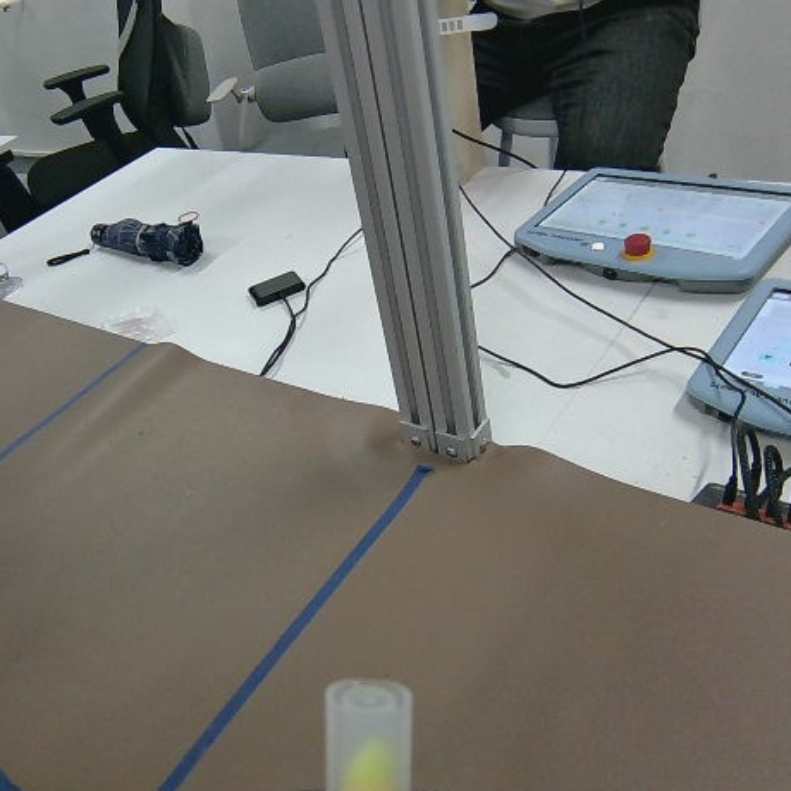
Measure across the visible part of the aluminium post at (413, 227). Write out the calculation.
True size ≈ 6.4 cm
Endpoints: (365, 234), (461, 221)
Size in the image = √((461 − 365)² + (234 − 221)²) = 97 px
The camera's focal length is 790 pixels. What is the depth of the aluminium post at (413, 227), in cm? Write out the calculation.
Depth = focal length × true size / size in the image = 790 × 6.4 / 97 = 52.1 cm
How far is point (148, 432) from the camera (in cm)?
75.6
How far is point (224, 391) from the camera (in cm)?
78.0
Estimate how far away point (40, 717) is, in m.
0.532
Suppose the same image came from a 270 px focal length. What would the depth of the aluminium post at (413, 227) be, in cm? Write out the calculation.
Depth = focal length × true size / size in the image = 270 × 6.4 / 97 = 17.8 cm
